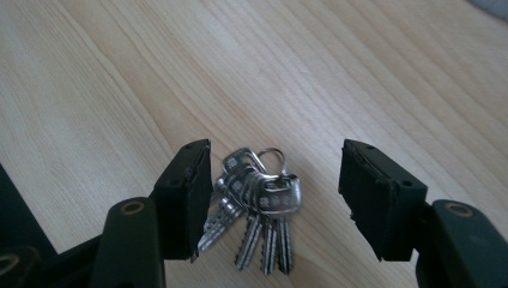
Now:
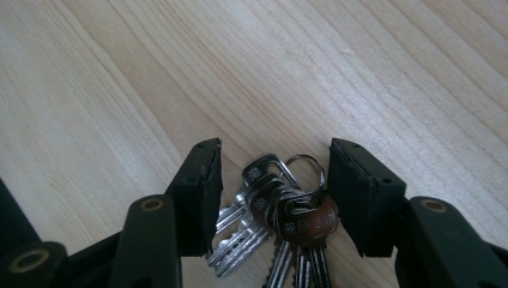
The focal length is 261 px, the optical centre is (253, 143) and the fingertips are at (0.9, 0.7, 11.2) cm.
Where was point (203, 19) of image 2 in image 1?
[194, 41]
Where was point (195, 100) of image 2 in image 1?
[186, 104]
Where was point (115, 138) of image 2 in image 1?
[115, 133]
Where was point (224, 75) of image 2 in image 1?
[210, 85]
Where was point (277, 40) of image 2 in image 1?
[253, 60]
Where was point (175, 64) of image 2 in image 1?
[170, 75]
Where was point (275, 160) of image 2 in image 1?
[248, 152]
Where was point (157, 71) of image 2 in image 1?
[155, 80]
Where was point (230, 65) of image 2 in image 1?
[215, 78]
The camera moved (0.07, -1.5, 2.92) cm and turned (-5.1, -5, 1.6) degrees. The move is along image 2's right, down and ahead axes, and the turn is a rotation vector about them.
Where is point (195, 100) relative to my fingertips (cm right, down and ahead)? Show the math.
Match in image 1: (186, 104)
Lens distortion: small
Corrected for the turn = (186, 104) rotated by (5.1, 5, -1.6) degrees = (208, 82)
Shift in y = 82 - 100 = -18 px
Pixels from centre = 82 - 143 = -61 px
Depth = (focal length * move down - pixels from centre * move ahead) / shift = (261 * (-1.5) - (-61) * 2.92) / (-18) = (-391.5 - (-178.12)) / (-18) = -213.38 / (-18) = 11.9 cm
Right of the camera = (x - centre x) * depth / focal length = (195 - 253) * 11.9 / 261 = -2.6 cm
Down from the camera = (y - centre y) * depth / focal length = (100 - 143) * 11.9 / 261 = -2.0 cm
Offset = (right, down, depth) - fingertips = (-2.6, -2.0, 11.9) - (0.9, 0.7, 11.2) = (-3.5, -2.7, 0.7) cm
Between the fingers? no
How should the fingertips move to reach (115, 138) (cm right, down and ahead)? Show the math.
Match in image 1: (115, 133)
Lens distortion: small
Corrected for the turn = (115, 133) rotated by (5.1, 5, -1.6) degrees = (142, 114)
Shift in x = 142 - 115 = 27 px
Pixels from centre = 142 - 253 = -111 px
Depth = (focal length * move right - pixels from centre * move ahead) / shift = (261 * 0.07 - (-111) * 2.92) / 27 = (18.27 - (-324.12)) / 27 = 342.39 / 27 = 12.7 cm
Right of the camera = (x - centre x) * depth / focal length = (115 - 253) * 12.7 / 261 = -6.7 cm
Down from the camera = (y - centre y) * depth / focal length = (138 - 143) * 12.7 / 261 = -0.2 cm
Offset = (right, down, depth) - fingertips = (-6.7, -0.2, 12.7) - (0.9, 0.7, 11.2) = (-7.6, -0.9, 1.5) cm
Between the fingers? no
